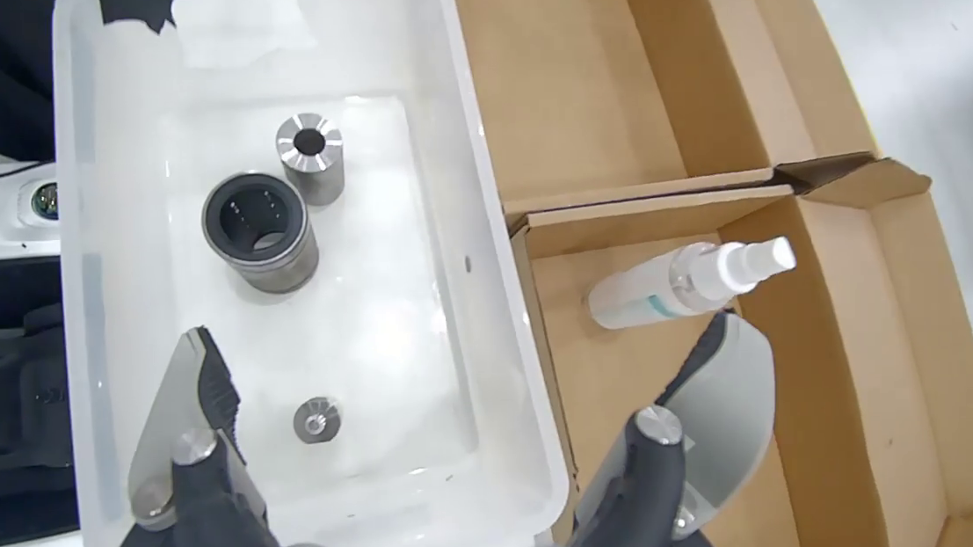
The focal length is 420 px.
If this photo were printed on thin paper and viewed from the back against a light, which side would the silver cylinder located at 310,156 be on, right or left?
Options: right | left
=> right
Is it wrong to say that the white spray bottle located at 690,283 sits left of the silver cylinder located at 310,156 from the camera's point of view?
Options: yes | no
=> yes
